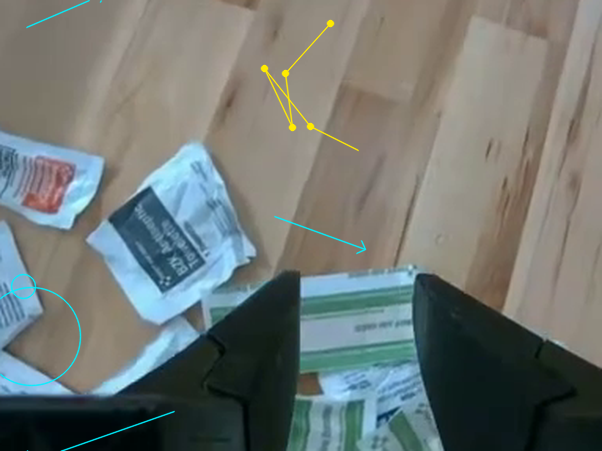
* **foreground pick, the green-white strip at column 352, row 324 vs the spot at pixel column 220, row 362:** spot at pixel column 220, row 362
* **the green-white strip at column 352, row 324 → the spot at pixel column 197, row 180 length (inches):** 3.2
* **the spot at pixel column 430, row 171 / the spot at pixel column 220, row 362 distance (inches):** 6.1
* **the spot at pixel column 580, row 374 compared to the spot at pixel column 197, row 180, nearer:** spot at pixel column 580, row 374
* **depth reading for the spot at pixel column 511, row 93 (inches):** 8.3
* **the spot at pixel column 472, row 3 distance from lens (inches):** 8.6
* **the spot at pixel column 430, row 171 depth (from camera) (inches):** 8.0
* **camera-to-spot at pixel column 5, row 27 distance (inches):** 8.3
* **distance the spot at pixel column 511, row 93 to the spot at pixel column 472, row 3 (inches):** 1.7
